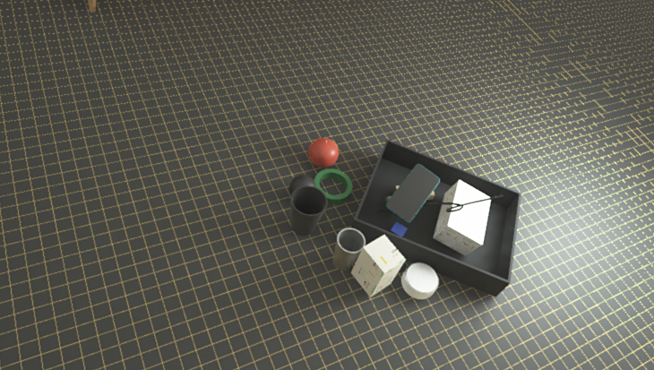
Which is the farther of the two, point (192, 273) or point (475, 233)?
point (475, 233)

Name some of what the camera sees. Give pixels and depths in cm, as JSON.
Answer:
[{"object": "phone", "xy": [412, 193], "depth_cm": 127.3}, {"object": "box", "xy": [377, 265], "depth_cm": 106.6}, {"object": "cup", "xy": [350, 244], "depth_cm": 117.1}]

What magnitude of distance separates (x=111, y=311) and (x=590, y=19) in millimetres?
2230

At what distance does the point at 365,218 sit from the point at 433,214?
0.195 metres

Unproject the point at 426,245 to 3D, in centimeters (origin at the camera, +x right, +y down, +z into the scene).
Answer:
(25.8, 15.5, 126.6)

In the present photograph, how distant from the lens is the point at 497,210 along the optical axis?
1384 mm

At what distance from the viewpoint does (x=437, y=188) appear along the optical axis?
54.79 inches

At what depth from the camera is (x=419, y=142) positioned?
1.496 metres

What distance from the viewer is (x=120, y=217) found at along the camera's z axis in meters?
1.163

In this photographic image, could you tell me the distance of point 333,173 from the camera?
1.332m

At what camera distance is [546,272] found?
1285 millimetres

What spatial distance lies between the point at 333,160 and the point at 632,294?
0.879 metres

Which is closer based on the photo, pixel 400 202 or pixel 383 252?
pixel 383 252

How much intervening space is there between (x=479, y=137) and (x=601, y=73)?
2.495ft

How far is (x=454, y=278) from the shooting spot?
1.215m

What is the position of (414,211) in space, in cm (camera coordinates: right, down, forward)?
(22.3, 6.8, 125.3)

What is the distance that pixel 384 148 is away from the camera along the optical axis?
134.9 centimetres
